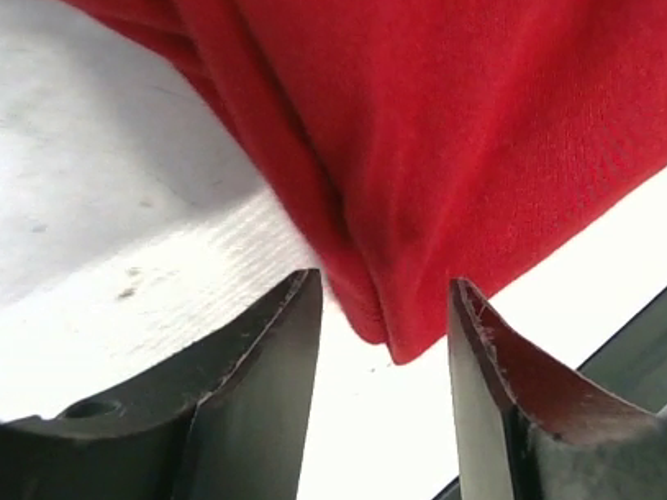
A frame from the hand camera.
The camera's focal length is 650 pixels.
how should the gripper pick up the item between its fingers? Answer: Close the fingers gently on the hanging or folded tip and lift slowly so it doesn't slip out.
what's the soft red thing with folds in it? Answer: A piece of red fabric
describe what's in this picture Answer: A close-up of folded red cloth over a white, slightly marked surface, with its tip between two dark gripper fingers.
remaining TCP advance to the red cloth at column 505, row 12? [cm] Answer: 4.6 centimetres ahead.
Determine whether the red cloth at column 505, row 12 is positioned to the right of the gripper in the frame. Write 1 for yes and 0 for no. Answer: 1
